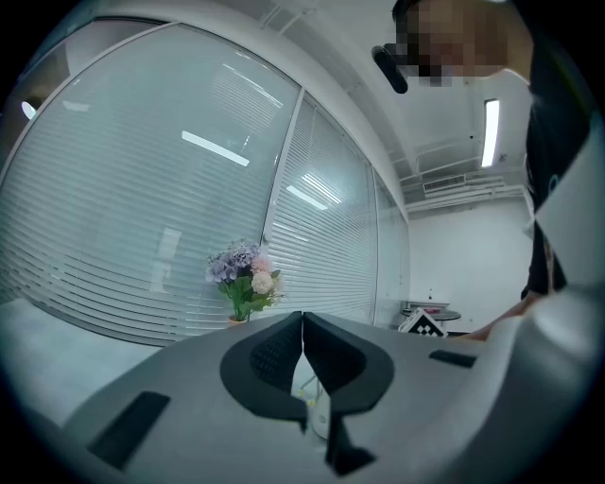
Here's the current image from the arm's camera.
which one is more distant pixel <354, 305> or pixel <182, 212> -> Pixel <354, 305>
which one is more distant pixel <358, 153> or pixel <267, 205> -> Pixel <358, 153>
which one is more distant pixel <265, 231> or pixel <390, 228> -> Pixel <390, 228>
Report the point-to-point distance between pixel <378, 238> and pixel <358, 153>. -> ~36.2 in
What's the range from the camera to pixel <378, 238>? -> ~51.4 in
